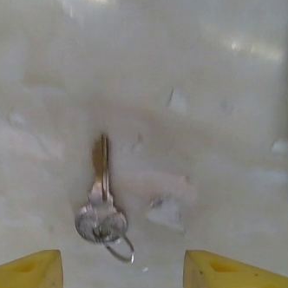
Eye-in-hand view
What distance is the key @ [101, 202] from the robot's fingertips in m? 0.037 m
